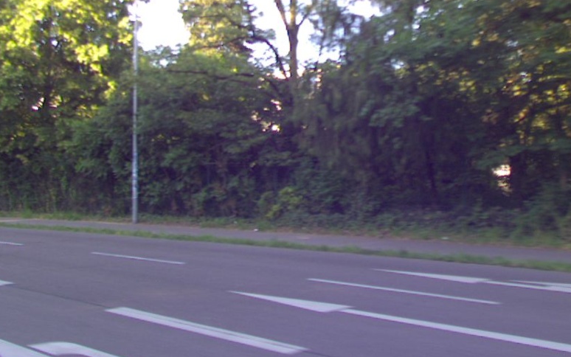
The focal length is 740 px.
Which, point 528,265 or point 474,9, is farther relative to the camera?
point 474,9

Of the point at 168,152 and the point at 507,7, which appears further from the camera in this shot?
the point at 168,152

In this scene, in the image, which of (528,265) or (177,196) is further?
(177,196)

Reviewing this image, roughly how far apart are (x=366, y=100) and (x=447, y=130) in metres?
1.96

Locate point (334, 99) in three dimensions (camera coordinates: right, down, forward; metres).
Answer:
(1.18, -1.86, 17.66)

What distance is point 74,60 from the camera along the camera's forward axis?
102 feet

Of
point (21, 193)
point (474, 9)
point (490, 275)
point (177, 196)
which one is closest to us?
point (490, 275)

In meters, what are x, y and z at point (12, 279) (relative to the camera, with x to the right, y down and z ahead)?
(-3.98, 1.42, 10.82)

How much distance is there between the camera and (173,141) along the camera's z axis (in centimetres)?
2469

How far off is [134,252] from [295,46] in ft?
36.7

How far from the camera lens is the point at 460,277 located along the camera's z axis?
1012 cm

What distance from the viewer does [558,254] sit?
12.7 m

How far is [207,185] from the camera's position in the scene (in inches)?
965

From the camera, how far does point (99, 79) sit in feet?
96.9

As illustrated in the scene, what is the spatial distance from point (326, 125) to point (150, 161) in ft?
26.6

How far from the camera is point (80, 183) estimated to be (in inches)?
1114

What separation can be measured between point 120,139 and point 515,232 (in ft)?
46.8

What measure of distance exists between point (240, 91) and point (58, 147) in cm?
988

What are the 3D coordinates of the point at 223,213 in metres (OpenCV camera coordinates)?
(-2.00, 1.12, 24.17)

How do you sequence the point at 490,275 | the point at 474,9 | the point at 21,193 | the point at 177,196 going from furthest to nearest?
the point at 21,193 > the point at 177,196 > the point at 474,9 > the point at 490,275

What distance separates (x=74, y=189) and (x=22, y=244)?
12.1 m

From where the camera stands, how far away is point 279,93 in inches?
1033

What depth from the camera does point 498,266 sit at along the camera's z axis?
11.0m
